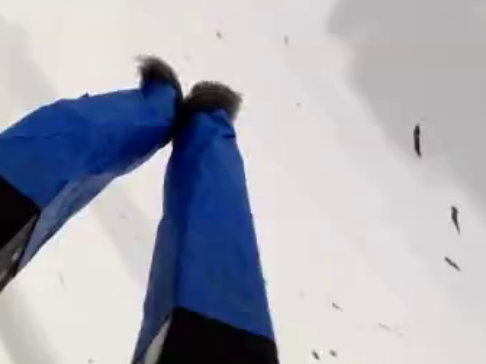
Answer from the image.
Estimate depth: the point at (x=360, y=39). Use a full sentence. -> The z-distance from the camera to the point at (x=360, y=39) is 0.267 m.
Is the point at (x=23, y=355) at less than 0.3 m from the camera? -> No.
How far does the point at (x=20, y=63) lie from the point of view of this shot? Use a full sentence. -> Relative to the camera, the point at (x=20, y=63) sits at a depth of 0.431 m.
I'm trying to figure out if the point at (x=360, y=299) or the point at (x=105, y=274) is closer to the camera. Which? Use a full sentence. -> From the camera's viewpoint, the closer of the point at (x=360, y=299) and the point at (x=105, y=274) is the point at (x=360, y=299).
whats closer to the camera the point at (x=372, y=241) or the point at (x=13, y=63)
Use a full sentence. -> When the point at (x=372, y=241) and the point at (x=13, y=63) are compared by distance to the camera, the closer is the point at (x=372, y=241).
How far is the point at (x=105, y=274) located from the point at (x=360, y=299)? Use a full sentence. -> Going straight from the point at (x=105, y=274) to the point at (x=360, y=299) covers 0.182 m.
